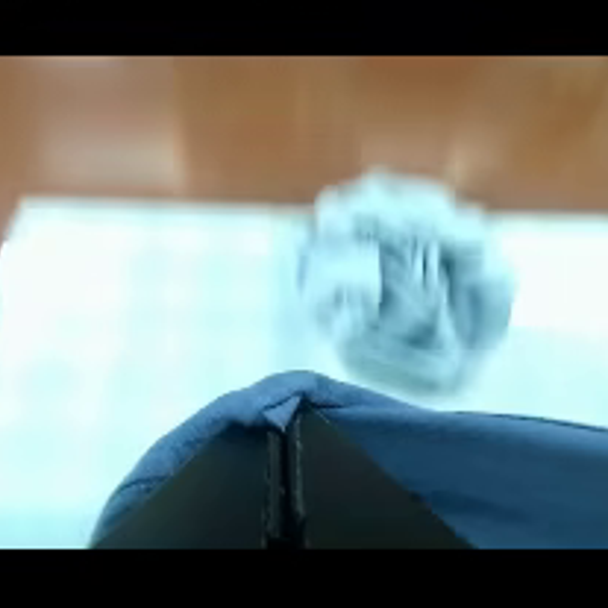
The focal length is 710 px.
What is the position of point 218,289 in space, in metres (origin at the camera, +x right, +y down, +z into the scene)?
(-0.089, -0.015, 0.736)

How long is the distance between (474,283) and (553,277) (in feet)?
0.379

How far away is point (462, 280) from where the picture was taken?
0.715m

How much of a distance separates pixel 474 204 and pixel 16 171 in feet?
1.744

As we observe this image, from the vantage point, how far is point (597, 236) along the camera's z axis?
2.657ft

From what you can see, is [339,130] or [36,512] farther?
[339,130]

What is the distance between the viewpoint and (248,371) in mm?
682

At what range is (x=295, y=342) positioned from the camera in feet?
2.324

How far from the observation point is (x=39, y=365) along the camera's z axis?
2.200ft

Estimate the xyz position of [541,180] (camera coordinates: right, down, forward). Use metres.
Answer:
(0.286, -0.148, 0.855)

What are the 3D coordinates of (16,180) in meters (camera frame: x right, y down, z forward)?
(-0.329, -0.141, 0.804)

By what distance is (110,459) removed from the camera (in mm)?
622

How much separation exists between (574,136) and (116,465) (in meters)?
0.678

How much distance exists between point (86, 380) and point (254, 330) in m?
0.169

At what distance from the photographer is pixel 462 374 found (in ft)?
2.286

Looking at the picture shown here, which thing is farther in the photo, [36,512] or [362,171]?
[362,171]

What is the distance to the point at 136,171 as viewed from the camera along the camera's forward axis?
0.823m

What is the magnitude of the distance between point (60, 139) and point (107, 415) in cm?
37.7

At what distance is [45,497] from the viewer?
0.598 metres

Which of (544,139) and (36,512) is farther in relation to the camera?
(544,139)

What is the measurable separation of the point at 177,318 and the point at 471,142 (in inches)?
17.01
